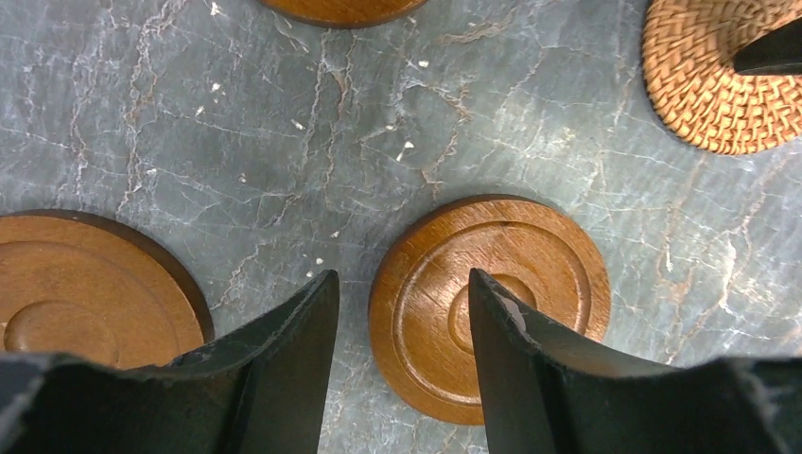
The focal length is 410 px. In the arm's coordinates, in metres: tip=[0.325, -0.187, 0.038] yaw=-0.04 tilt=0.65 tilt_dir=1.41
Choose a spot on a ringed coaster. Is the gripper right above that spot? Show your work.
Ringed coaster: pixel (499, 234)
Spot straight below the gripper: (398, 264)
Gap right in the image ≈ 0.043 m
Gap up in the image ≈ 0.011 m
Image right, in the arm's axes = (cos(yaw), sin(yaw)) = (cos(-0.04), sin(-0.04)) = (0.999, -0.040)
Image up, in the arm's axes = (-sin(yaw), cos(yaw)) = (0.040, 0.999)
Move = gap right * image right + gap up * image up = 0.043 * (0.999, -0.040) + 0.011 * (0.040, 0.999) = (0.043, 0.009) m
Goal = tip + move = (0.325, -0.187) + (0.043, 0.009) = (0.368, -0.178) m
Length of the move = sqrt(0.043^2 + 0.009^2) = 0.044 m
Lined up (within 0.02 m)? 0.044 >= 0.02, so no
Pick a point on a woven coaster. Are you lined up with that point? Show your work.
Woven coaster: pixel (730, 113)
Spot straight below the gripper: (398, 264)
Gap right in the image ≈ 0.144 m
Gap up in the image ≈ 0.060 m
Image right, in the arm's axes = (cos(yaw), sin(yaw)) = (cos(-0.04), sin(-0.04)) = (0.999, -0.040)
Image up, in the arm's axes = (-sin(yaw), cos(yaw)) = (0.040, 0.999)
Move = gap right * image right + gap up * image up = 0.144 * (0.999, -0.040) + 0.060 * (0.040, 0.999) = (0.146, 0.054) m
Goal = tip + move = (0.325, -0.187) + (0.146, 0.054) = (0.471, -0.133) m
Length of the move = sqrt(0.146^2 + 0.054^2) = 0.156 m
Lined up (within 0.02 m)? 0.156 >= 0.02, so no
